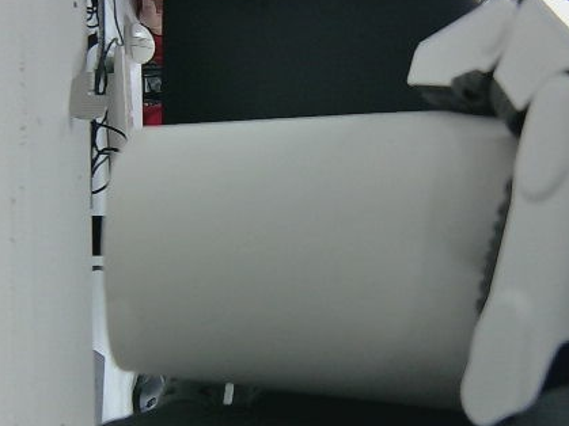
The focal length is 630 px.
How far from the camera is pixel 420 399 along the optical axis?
0.114 meters

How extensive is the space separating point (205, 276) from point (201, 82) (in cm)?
53.9

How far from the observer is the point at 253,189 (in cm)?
11.5

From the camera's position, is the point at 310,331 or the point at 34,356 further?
the point at 34,356

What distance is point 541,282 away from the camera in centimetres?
8.4

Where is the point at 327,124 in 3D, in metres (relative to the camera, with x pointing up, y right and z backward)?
(0.017, 0.008, -0.120)

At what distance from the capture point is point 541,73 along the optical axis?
9.0 cm

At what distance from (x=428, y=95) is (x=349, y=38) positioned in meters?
0.522

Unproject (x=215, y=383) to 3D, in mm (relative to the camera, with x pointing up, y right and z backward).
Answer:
(-35, -14, -128)

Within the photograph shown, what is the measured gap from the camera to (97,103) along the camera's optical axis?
15.77 inches

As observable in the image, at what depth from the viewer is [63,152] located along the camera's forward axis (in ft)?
1.217

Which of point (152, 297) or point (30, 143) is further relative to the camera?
point (30, 143)

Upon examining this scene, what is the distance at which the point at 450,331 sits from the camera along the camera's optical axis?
106mm

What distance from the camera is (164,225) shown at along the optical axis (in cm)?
11.8

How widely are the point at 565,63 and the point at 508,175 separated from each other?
0.075ft

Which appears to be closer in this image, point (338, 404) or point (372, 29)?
point (338, 404)

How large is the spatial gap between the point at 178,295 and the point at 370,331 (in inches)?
1.41

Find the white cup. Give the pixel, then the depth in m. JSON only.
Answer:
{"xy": [299, 257], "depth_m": 0.111}
